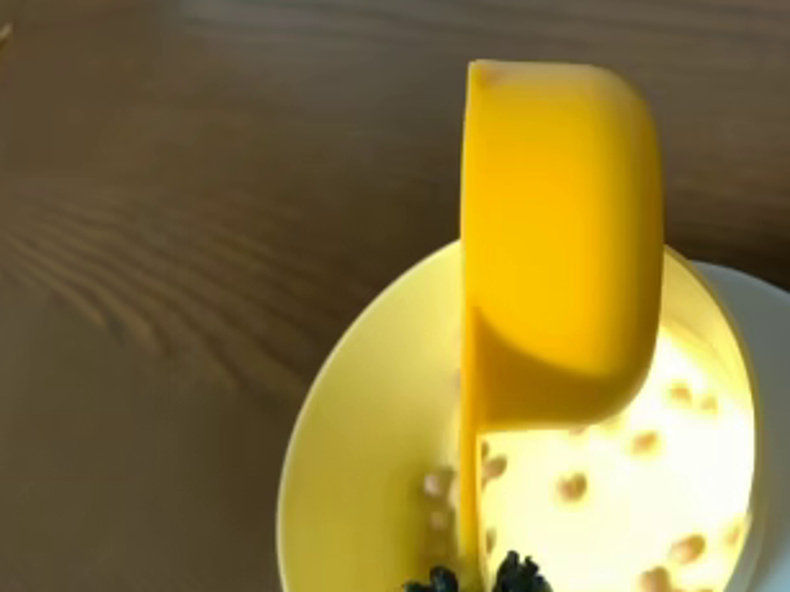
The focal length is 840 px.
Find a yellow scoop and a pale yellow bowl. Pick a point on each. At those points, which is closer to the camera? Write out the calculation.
Yellow scoop: pixel (559, 155), depth ≈ 12.0 cm
Pale yellow bowl: pixel (371, 425), depth ≈ 22.7 cm
Comparison: 12.0 < 22.7
Closer to the camera: yellow scoop
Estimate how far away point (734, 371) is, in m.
0.160
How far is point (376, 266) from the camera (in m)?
0.355
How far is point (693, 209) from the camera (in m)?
0.280
